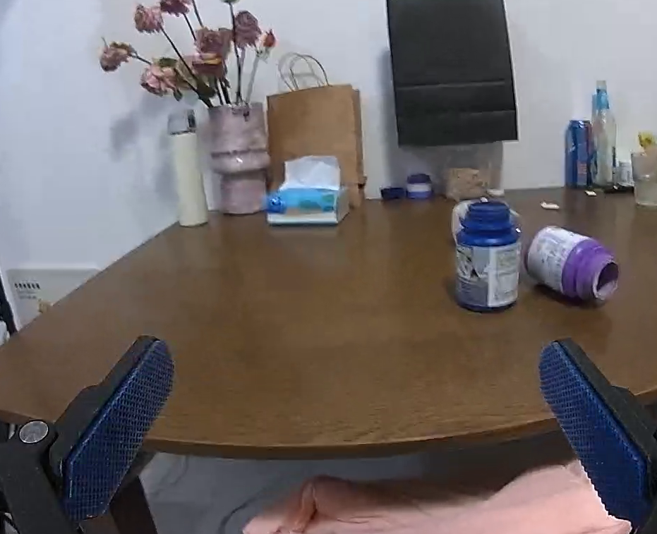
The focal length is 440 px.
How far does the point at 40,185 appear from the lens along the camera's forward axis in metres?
1.056

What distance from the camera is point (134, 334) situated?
413 mm

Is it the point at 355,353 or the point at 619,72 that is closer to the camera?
the point at 355,353

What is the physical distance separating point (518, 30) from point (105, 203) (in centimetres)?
114.0

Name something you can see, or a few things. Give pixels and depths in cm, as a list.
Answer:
- white flask (189,171): 82.9 cm
- blue cup (487,255): 37.9 cm
- tissue box (307,199): 77.0 cm
- brown table (288,301): 47.5 cm
- purple cup (571,266): 36.5 cm

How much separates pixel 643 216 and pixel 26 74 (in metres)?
1.557

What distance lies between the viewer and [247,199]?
0.922 m

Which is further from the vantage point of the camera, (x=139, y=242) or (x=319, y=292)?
(x=139, y=242)

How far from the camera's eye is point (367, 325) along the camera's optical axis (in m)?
0.407

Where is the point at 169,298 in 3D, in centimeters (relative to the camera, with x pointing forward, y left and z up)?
(50.5, 19.4, -4.2)

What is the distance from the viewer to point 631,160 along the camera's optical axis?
69.2 cm

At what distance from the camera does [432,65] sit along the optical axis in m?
0.784

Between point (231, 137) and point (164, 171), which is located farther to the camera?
point (164, 171)

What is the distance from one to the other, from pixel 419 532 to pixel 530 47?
0.999 metres

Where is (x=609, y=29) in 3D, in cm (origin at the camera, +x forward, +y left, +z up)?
(79.8, -70.4, 57.5)

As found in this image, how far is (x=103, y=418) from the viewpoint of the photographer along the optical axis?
0.249 feet

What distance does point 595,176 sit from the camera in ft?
2.957

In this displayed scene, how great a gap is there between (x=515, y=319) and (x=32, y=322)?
54.0 centimetres
